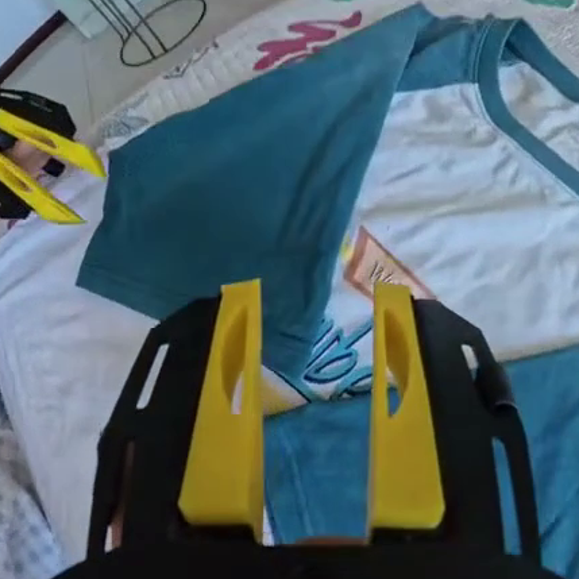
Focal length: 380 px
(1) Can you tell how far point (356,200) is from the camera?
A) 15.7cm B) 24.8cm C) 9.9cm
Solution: B)
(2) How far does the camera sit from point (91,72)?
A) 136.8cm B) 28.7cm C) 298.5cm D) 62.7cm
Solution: A)
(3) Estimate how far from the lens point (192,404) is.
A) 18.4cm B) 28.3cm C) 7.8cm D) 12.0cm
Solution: C)
